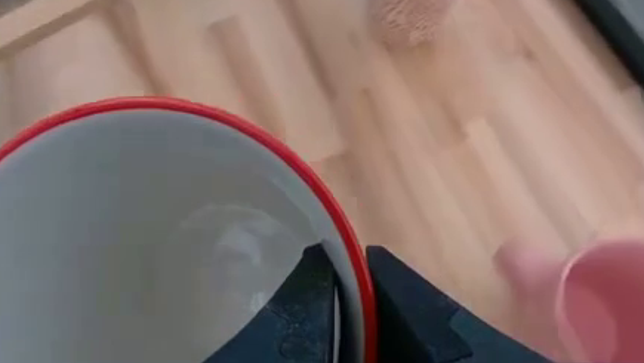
Range to the surface at column 529, row 326 in centimetres? No need to be exact. Just the number.
36

What's the camera depth reading for the pink mug at column 637, row 305 in centimetres? No need to be exact. Just the number.
31

Depth of the surface at column 308, row 331 from the viewer in centimetres? No need to be exact. Just the number.
7

Is it the case that the surface at column 621, row 326 lies farther from the camera than the surface at column 440, row 107? Return a boolean.
false

Estimate how far from the lens the surface at column 595, row 128 is. Use centimetres. No need to be exact. Just the number.
41

So how far away from us is the surface at column 191, row 267 in this picture in centimetres? No need to be exact. Just the number.
14

